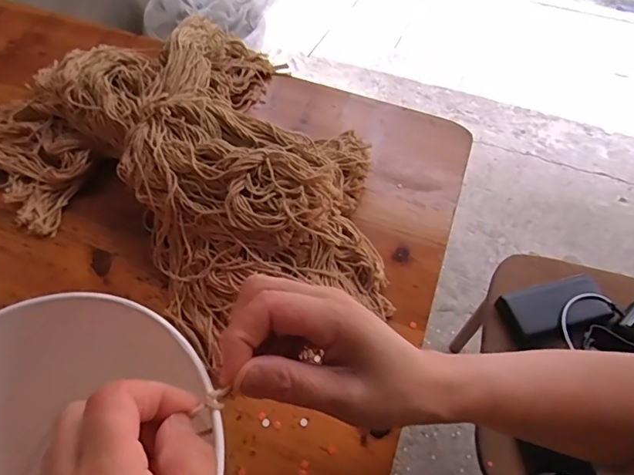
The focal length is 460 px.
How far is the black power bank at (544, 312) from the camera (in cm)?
69.0
